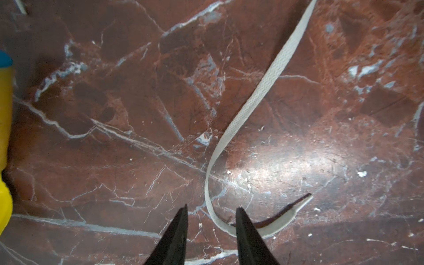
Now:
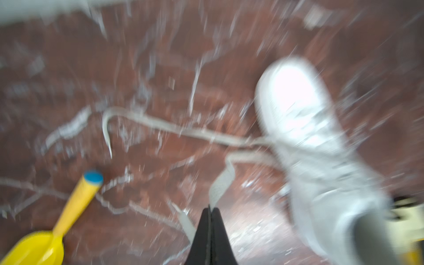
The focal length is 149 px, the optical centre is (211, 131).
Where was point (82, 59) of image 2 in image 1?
out of view
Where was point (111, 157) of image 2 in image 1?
[26, 14]
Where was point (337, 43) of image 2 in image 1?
out of view
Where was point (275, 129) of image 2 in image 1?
out of view
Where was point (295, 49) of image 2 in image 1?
out of view
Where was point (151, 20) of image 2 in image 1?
out of view
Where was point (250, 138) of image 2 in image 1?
out of view
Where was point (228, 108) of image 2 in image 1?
out of view
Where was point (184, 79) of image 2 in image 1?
out of view
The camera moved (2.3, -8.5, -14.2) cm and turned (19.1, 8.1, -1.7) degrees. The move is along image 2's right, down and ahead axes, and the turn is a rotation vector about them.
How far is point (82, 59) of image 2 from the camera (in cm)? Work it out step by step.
Same point in image 1: out of view, so can't triangulate
Estimated depth ≈ 25.2 cm
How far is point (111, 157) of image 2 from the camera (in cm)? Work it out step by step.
Same point in image 1: (26, 14)
Lens distortion: small, but non-square pixels can throw off triangulation
Estimated depth ≈ 24.7 cm
